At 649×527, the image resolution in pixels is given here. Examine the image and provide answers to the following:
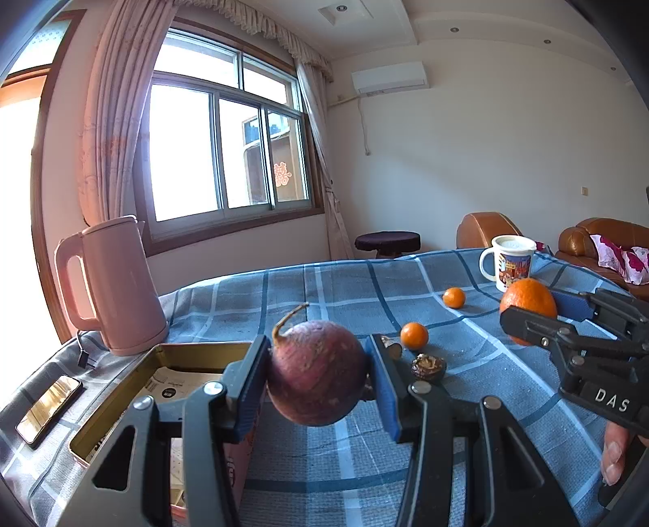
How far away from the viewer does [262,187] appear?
6.003ft

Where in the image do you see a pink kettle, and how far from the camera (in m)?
[118,288], 0.311 m

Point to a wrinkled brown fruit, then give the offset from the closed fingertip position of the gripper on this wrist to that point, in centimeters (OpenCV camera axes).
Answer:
[429, 367], offset (11.1, 5.5, 8.6)

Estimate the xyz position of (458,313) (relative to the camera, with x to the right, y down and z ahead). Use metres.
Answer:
(0.220, 0.057, 0.340)

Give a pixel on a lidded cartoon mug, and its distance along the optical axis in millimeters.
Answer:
(513, 262), 345 millimeters

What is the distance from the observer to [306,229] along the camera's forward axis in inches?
86.39

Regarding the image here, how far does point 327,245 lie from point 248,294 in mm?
2126

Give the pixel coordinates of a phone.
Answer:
(49,410)

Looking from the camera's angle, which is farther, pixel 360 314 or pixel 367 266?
pixel 367 266

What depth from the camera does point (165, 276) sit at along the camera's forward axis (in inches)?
41.63

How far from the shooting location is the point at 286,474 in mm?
142

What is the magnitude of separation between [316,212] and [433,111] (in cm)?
162.7

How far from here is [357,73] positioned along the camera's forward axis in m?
1.958

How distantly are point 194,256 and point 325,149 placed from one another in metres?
1.688

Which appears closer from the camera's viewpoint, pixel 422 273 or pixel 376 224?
pixel 422 273

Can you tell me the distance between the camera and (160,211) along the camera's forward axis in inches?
42.96

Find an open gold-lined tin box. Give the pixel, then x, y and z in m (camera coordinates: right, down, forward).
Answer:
(122, 389), at (-0.207, 0.119, 0.182)

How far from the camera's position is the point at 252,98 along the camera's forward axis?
1.495 meters

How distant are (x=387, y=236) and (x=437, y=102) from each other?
1.540 meters

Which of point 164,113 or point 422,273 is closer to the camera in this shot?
point 422,273

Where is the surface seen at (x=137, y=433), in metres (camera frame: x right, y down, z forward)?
(-0.053, 0.046, 0.048)

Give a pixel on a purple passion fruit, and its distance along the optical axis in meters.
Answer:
[316, 371], 0.090 meters

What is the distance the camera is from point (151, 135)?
0.944 meters
